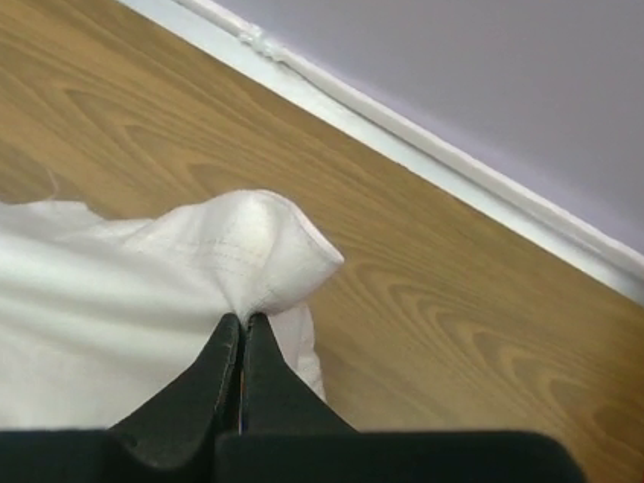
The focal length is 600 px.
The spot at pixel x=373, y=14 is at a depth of 297 mm.
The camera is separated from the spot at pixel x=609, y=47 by 239 mm.
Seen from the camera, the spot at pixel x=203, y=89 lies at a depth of 342 mm.
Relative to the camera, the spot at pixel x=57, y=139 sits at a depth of 327 mm.
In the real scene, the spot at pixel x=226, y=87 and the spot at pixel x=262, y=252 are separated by 217 mm, point to point.
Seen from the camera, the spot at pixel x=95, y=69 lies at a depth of 343 mm.
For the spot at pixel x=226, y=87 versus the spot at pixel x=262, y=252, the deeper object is the spot at pixel x=226, y=87.
